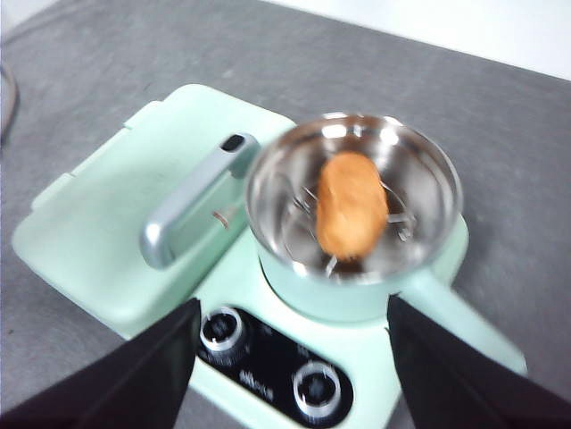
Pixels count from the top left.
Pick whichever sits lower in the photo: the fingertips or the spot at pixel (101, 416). the spot at pixel (101, 416)
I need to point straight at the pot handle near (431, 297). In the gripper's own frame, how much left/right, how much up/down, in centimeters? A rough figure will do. right: 9 centimeters; down: 8 centimeters
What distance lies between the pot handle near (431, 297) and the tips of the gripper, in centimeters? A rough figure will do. 17 centimeters
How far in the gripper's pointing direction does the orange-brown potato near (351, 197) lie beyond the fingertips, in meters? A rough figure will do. 0.17 meters
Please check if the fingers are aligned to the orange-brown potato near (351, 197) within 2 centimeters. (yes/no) no
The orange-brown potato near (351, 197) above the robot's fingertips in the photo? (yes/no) yes
